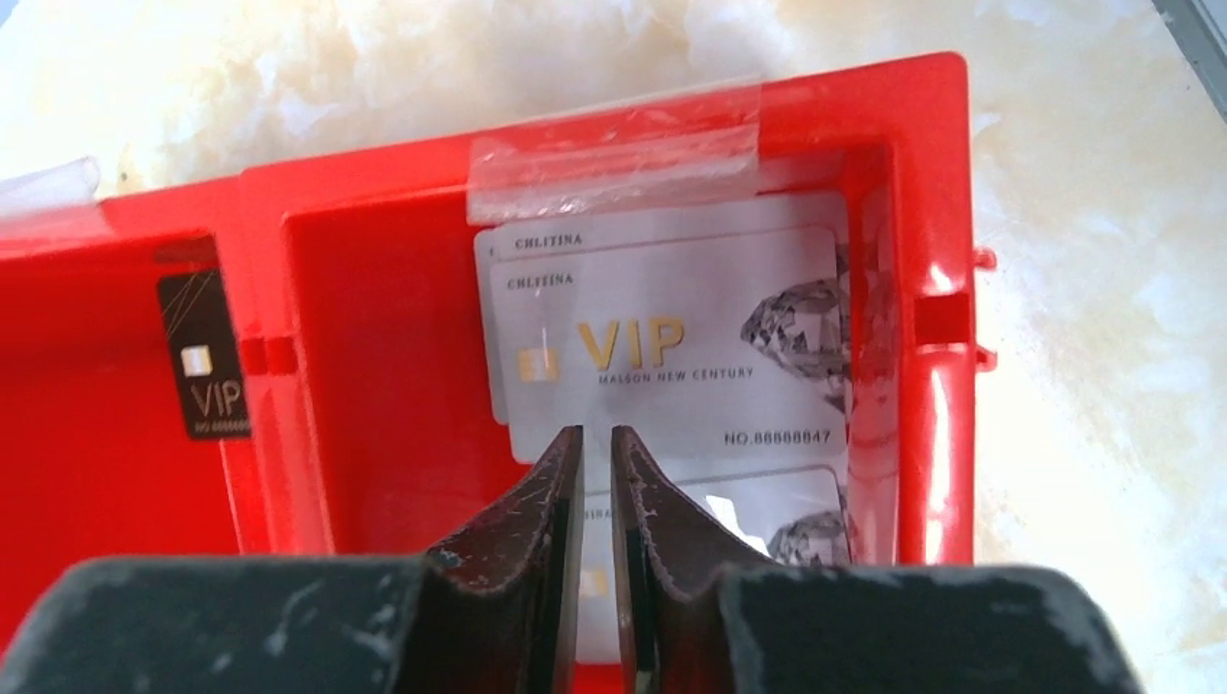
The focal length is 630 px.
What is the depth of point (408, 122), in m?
0.19
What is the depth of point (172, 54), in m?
0.21
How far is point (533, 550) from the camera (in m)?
0.08
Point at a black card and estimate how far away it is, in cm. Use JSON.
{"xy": [201, 343], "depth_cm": 19.8}
